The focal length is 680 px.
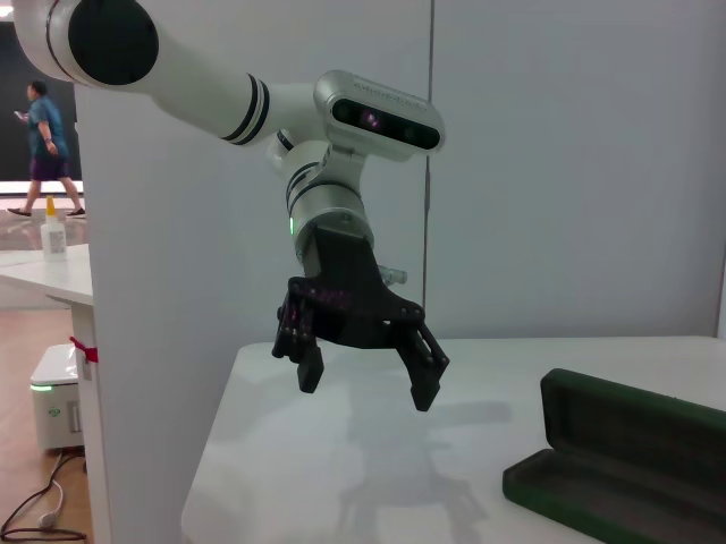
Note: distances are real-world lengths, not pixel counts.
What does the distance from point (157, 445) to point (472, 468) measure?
18.12 inches

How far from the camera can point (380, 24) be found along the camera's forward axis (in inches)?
28.84

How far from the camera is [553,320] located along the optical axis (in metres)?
0.850

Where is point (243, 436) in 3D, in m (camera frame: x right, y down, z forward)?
(-0.102, 0.130, 0.551)

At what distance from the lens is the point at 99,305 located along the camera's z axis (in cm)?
78.4

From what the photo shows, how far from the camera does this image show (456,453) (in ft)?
1.758

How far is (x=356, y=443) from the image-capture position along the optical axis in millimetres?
547

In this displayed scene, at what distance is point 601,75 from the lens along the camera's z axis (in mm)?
775

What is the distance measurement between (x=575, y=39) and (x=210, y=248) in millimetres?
467

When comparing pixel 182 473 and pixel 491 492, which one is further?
pixel 182 473

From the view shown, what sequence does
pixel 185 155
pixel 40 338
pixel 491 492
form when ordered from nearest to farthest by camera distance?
pixel 491 492 → pixel 185 155 → pixel 40 338

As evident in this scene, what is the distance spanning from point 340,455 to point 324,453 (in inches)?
0.48

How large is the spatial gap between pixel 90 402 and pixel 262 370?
2.639ft

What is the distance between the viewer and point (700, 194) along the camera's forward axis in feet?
2.709

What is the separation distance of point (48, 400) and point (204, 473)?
1.969 meters

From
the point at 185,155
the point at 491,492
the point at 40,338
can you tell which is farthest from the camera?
the point at 40,338

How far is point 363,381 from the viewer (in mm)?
677

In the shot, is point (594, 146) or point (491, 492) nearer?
point (491, 492)

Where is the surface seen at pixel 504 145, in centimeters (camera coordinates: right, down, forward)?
(15.2, -14.6, 78.2)

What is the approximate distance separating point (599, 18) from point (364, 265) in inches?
19.31

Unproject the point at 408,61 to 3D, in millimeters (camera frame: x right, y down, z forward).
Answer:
(42, -230, 746)

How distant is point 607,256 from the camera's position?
0.834 metres

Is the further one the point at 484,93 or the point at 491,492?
the point at 484,93
